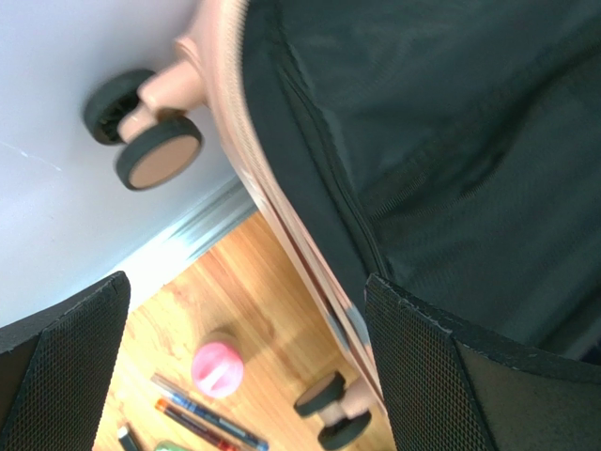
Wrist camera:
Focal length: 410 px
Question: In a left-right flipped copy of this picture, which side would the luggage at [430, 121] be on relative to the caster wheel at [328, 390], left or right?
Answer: Left.

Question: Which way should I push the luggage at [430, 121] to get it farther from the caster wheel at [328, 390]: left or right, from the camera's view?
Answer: Right.

